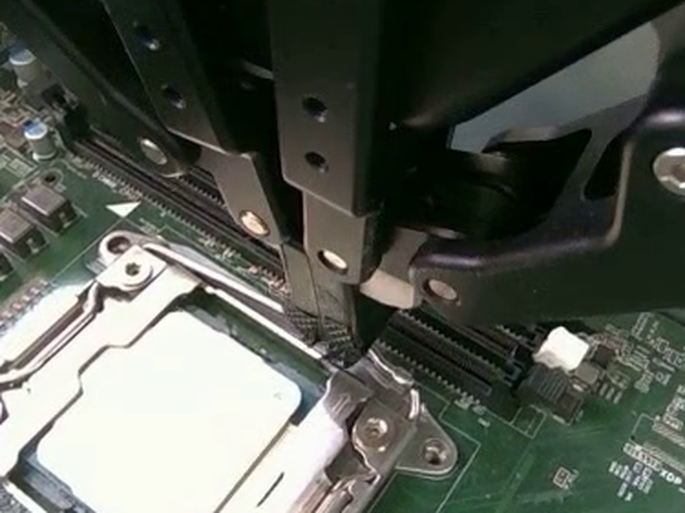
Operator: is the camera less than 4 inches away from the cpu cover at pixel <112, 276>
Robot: no
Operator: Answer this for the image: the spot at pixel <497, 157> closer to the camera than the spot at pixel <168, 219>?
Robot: yes
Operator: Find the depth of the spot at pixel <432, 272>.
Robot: 4.3 inches
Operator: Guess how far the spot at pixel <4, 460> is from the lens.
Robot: 5.7 inches
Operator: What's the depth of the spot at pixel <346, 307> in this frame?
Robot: 5.3 inches
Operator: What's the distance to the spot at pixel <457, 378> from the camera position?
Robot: 6.3 inches
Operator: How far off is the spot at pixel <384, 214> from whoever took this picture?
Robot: 4.3 inches
